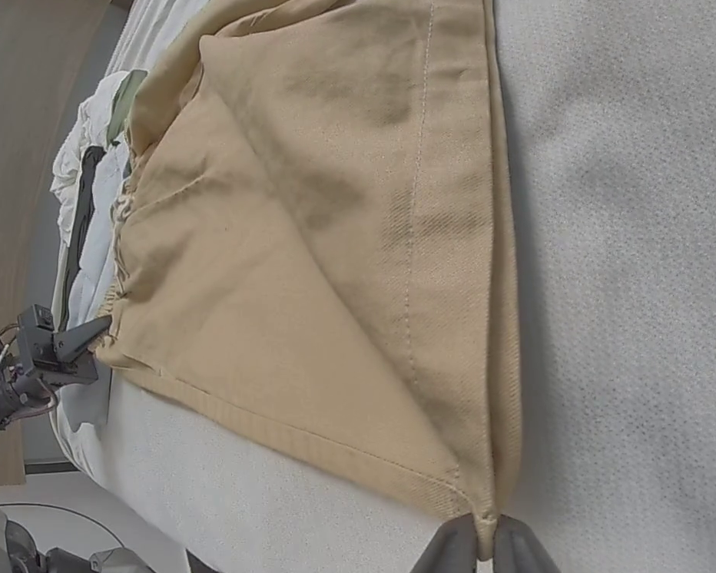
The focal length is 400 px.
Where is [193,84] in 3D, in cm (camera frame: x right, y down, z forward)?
(-14.3, -16.4, 31.7)

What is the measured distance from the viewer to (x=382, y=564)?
0.459ft

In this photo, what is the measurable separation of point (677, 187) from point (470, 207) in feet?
0.20

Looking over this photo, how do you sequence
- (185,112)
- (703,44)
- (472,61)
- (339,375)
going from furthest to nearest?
(185,112) → (339,375) → (472,61) → (703,44)

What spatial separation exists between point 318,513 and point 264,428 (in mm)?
46

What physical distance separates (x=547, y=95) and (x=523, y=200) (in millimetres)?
37

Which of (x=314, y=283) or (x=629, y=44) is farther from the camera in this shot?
(x=314, y=283)

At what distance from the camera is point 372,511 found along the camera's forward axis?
146mm

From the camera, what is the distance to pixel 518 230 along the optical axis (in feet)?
0.37

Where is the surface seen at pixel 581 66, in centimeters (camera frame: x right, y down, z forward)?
(6.6, -7.2, 10.4)

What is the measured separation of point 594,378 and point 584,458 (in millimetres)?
24

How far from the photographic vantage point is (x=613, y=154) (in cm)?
9.4

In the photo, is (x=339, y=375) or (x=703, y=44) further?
(x=339, y=375)

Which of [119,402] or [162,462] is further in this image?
[119,402]

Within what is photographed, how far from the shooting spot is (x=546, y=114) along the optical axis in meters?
0.11

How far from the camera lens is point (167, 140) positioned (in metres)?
0.32

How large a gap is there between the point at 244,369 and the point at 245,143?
0.13 m

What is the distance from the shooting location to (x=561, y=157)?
0.11m

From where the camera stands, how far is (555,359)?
0.332 ft

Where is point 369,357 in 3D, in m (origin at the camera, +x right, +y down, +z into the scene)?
(0.004, 0.026, 0.146)

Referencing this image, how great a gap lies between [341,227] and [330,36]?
0.09m

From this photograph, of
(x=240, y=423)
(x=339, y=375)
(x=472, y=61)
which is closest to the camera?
(x=472, y=61)

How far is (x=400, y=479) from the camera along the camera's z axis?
0.416ft
